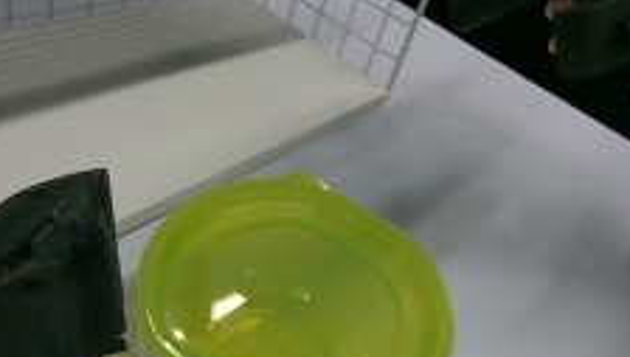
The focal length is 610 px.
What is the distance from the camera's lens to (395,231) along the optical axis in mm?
234

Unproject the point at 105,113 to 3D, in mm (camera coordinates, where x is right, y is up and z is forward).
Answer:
(-106, 33, 318)

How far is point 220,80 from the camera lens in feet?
1.23

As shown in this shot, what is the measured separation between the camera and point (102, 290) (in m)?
0.09

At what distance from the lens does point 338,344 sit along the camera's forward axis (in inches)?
7.78

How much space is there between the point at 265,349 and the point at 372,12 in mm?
417

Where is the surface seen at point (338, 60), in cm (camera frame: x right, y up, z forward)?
(1.8, 8.5, 43.7)

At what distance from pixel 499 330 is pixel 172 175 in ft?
0.58

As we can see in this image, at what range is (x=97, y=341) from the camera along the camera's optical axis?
8.4cm

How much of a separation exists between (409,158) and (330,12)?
0.19 meters

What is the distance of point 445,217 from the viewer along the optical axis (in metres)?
0.35

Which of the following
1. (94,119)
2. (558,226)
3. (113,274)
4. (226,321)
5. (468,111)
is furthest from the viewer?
(468,111)

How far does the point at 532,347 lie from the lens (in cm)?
29.5

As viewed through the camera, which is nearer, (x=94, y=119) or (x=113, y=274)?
(x=113, y=274)

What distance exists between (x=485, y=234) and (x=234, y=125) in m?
0.16

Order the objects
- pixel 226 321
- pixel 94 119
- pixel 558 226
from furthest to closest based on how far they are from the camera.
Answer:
pixel 558 226
pixel 94 119
pixel 226 321

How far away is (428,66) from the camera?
0.51 m

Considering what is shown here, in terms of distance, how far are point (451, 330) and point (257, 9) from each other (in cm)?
32.3

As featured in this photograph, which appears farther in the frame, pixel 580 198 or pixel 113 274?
pixel 580 198

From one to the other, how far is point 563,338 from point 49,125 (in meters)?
0.28

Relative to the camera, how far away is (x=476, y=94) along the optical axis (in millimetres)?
492

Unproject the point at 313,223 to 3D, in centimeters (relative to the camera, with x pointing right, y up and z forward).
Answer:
(0.0, -1.7, 23.3)

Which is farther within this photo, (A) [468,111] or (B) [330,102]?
(A) [468,111]
